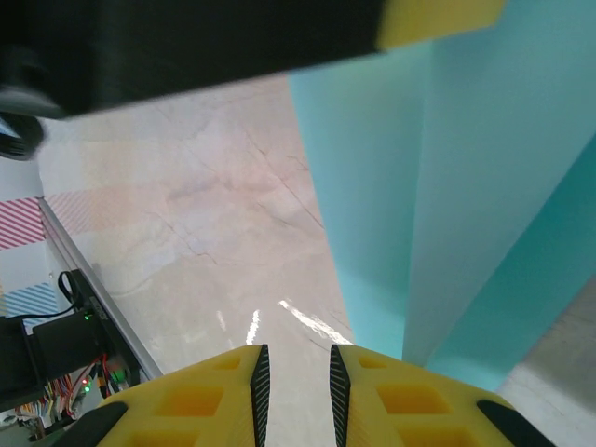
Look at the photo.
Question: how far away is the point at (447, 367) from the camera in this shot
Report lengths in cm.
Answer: 10.8 centimetres.

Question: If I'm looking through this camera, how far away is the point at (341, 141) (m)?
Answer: 0.119 metres.

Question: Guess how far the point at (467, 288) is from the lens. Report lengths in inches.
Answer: 3.9 inches.

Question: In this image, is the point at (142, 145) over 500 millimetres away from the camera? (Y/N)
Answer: N.

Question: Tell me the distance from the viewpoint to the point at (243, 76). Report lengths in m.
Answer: 0.045 metres.

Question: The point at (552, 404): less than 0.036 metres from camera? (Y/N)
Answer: N.

